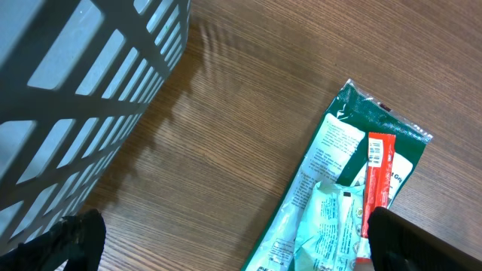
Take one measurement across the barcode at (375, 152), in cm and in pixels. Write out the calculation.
Real span ≈ 3.2 cm
Opposite edges: (375, 138), (375, 166)
Span in the image = 166 - 138 = 28 px
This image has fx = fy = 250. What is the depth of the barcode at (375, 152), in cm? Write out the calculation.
Depth = focal length × real span / span in the image = 250 × 3.2 / 28 = 28.6 cm
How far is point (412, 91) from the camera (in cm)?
31.0
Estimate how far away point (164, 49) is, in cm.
19.3
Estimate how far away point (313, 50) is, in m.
0.293
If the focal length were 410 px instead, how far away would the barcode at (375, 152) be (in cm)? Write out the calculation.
Depth = focal length × real span / span in the image = 410 × 3.2 / 28 = 46.9 cm
